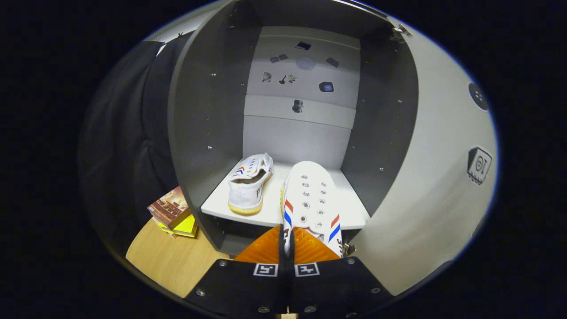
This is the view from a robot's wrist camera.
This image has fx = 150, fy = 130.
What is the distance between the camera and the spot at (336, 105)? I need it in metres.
It's roughly 0.392 metres from the lens.

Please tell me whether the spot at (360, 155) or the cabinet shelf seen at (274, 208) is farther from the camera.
That would be the spot at (360, 155).

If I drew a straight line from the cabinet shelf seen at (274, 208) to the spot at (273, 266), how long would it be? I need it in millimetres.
About 204 millimetres.

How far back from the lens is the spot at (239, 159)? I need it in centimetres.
Maybe 44.0 centimetres.

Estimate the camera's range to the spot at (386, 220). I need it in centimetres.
Close to 18.9 centimetres.

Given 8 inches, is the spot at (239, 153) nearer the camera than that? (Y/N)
N

